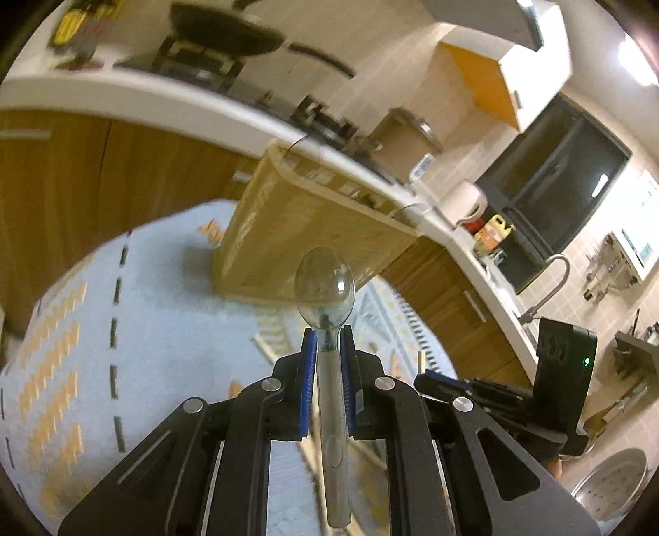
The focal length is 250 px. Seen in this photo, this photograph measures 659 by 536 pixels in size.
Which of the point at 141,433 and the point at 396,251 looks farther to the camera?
the point at 396,251

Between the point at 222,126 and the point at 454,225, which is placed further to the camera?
the point at 454,225

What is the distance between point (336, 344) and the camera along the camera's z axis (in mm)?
116

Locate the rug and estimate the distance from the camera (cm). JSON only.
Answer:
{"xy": [164, 329], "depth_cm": 17.6}

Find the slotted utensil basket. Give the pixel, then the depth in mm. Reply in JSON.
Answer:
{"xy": [296, 230], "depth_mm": 201}

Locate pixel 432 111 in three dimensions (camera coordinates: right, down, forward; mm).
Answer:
(536, -838, 1040)

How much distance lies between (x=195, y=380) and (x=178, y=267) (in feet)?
0.379

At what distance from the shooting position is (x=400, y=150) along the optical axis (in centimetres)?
79.7

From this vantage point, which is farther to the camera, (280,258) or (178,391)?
(280,258)

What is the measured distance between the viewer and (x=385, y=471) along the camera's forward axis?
20.2cm

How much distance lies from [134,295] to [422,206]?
864 millimetres

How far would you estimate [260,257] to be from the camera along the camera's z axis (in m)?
0.215

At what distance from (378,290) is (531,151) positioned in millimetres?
1701

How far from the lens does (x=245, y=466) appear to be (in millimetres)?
46

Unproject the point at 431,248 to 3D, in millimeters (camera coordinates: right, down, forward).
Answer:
(388, -94, 902)

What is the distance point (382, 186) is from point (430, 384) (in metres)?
0.479

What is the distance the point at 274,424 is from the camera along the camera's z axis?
0.220ft

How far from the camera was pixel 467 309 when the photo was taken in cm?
83.0

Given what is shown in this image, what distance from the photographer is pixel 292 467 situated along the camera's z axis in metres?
0.163
